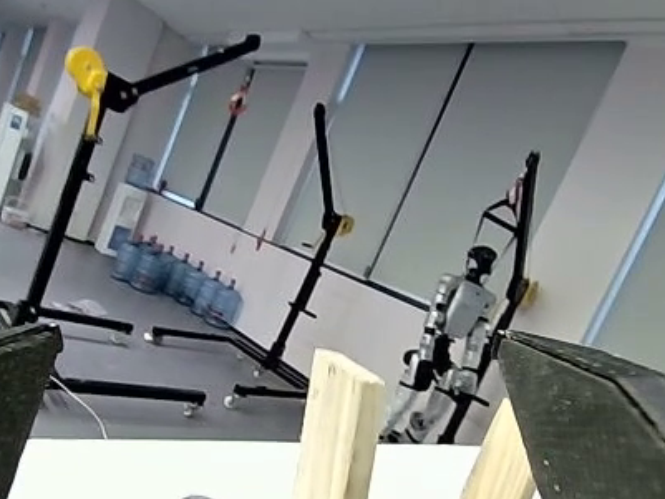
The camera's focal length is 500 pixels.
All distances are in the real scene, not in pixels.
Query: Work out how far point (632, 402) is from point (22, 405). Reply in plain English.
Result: Around 9.0cm, point to point.
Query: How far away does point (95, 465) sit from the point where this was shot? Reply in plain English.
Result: The depth is 45.7cm.
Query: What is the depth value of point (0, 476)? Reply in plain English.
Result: I'd estimate 7.1cm.
